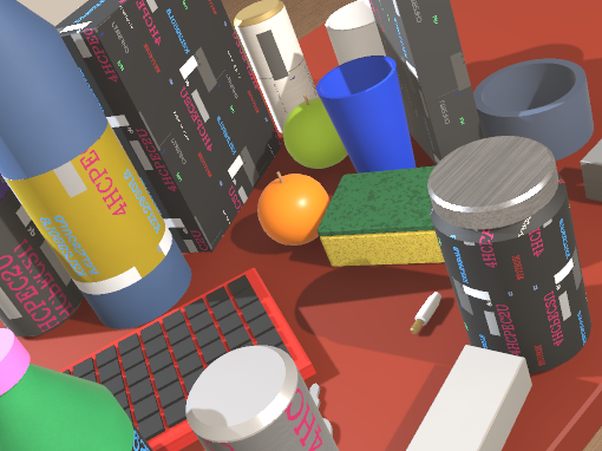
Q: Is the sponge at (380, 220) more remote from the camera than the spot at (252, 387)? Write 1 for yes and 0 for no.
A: 1
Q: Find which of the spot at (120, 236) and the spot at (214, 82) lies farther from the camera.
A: The spot at (214, 82)
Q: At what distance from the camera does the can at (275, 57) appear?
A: 73.9 cm
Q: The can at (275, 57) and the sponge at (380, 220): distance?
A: 25.5 cm
